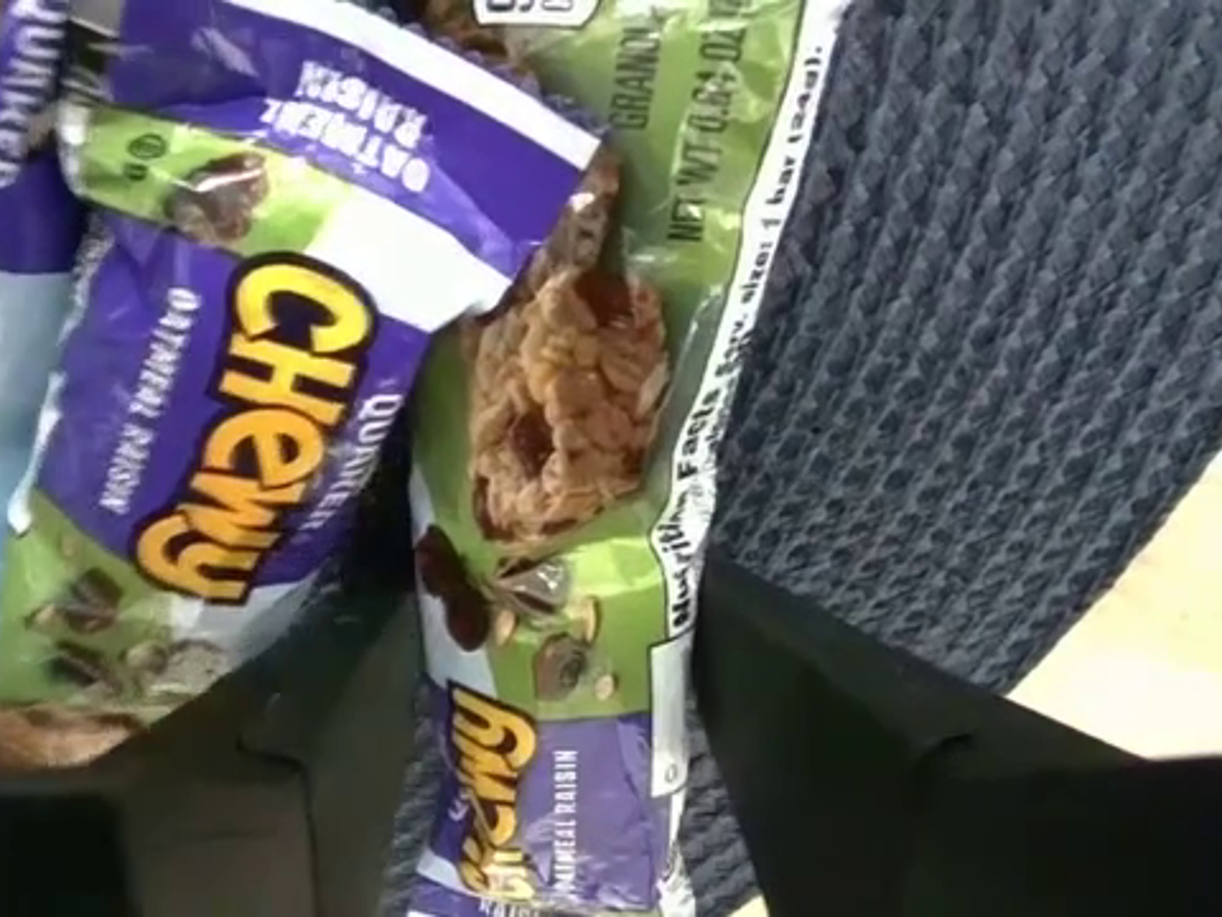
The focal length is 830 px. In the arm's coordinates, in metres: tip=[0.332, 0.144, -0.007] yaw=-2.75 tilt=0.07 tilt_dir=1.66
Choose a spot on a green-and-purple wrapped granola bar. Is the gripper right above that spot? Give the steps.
Green-and-purple wrapped granola bar: at (561, 546)
Going straight down, the gripper lands at: (572, 593)
Offset right in the picture ≈ -0.003 m
Offset up in the picture ≈ 0.021 m
Picture right, in the arm's axes = (cos(yaw), sin(yaw)) = (cos(-2.75), sin(-2.75)) = (-0.924, -0.382)
Picture up, in the arm's axes = (-sin(yaw), cos(yaw)) = (0.382, -0.924)
Move = offset right · picture right + offset up · picture up = -0.003 · (-0.924, -0.382) + 0.021 · (0.382, -0.924) = (0.011, -0.018) m
New position = tip + move = (0.332, 0.144) + (0.011, -0.018) = (0.343, 0.126) m
Distance to move = √(0.011² + (-0.018)²) = 0.021 m
Lined up (within 0.02 m)? 0.021 ≥ 0.02, so no
